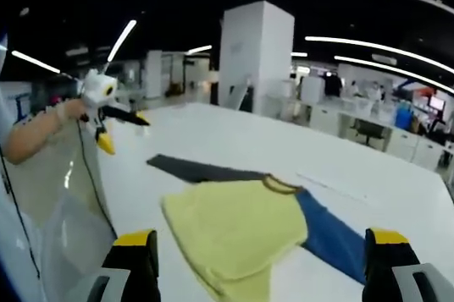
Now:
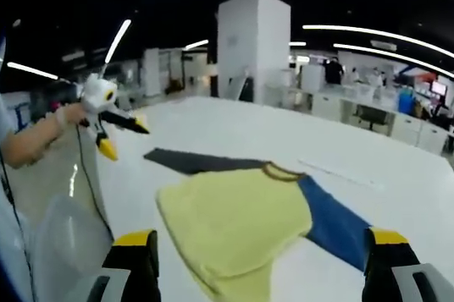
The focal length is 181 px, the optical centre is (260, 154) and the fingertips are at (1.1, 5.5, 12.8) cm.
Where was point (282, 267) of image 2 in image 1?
[280, 273]
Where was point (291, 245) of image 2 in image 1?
[289, 253]
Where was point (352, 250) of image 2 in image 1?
[346, 260]
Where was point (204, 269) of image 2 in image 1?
[209, 272]
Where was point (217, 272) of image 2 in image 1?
[222, 275]
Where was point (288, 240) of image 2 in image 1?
[285, 248]
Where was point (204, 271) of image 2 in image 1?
[209, 274]
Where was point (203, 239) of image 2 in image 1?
[207, 245]
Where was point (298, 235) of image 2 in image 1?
[295, 244]
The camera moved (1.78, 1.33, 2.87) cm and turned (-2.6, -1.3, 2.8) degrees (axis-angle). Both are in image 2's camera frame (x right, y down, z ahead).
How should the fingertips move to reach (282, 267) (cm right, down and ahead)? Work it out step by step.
Match in image 1: (280, 273)
Lens distortion: too large to triangulate
Estimated depth ≈ 26.4 cm
Right of the camera ≈ 3.9 cm
Down from the camera ≈ 19.5 cm
From the fingertips = (right, down, depth) - fingertips = (3.9, 19.5, 26.4) - (1.1, 5.5, 12.8) = (2.8, 14.0, 13.6) cm
Between the fingers? no
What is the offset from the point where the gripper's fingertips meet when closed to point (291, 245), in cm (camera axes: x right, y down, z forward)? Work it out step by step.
Match in image 1: (289, 253)
Lens distortion: too large to triangulate
Estimated depth ≈ 30.6 cm
Right of the camera ≈ 5.9 cm
Down from the camera ≈ 17.3 cm
From the fingertips = (right, down, depth) - fingertips = (5.9, 17.3, 30.6) - (1.1, 5.5, 12.8) = (4.8, 11.8, 17.8) cm
Between the fingers? no
